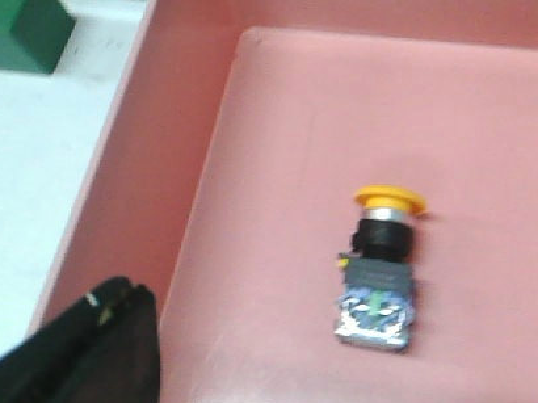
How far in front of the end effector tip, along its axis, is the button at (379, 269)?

~17 centimeters

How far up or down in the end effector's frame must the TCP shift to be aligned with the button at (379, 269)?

down by 10 centimeters

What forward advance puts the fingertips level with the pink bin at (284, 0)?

~30 centimeters

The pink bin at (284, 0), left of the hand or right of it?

left

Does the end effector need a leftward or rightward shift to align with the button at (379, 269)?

right

